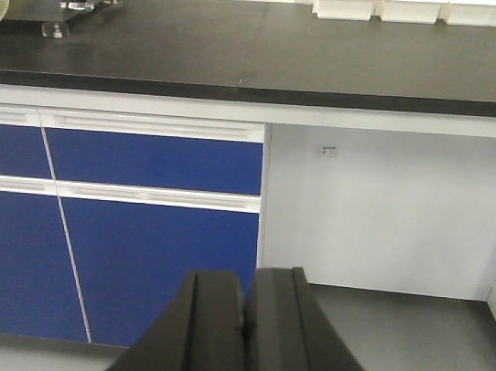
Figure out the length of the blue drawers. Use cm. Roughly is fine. 38 cm
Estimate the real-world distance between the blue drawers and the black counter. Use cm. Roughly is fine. 26 cm
